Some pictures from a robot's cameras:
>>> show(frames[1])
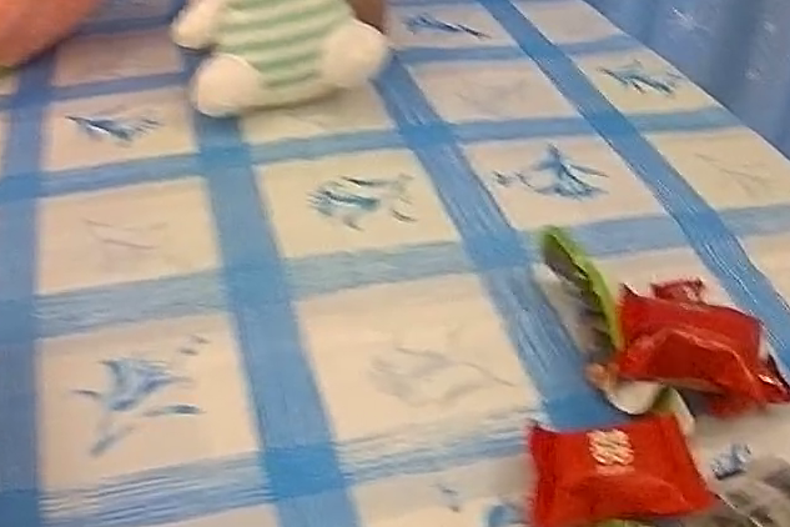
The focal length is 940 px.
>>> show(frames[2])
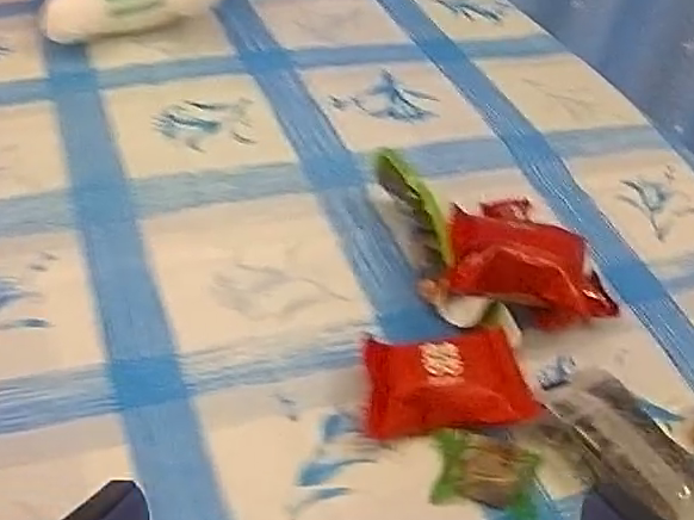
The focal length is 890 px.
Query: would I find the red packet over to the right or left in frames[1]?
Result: right
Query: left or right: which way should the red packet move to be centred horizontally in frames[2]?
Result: left
